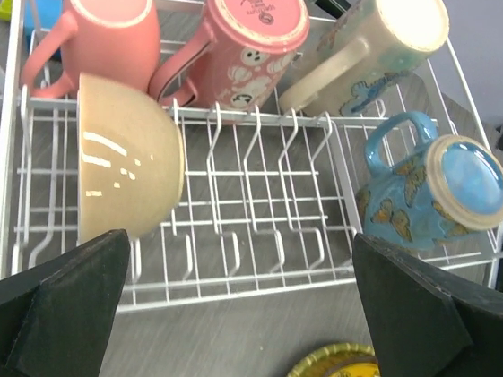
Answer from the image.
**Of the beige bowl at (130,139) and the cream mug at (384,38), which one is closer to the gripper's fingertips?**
beige bowl

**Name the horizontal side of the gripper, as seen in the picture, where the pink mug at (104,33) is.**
left

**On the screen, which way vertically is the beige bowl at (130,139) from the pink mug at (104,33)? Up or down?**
down

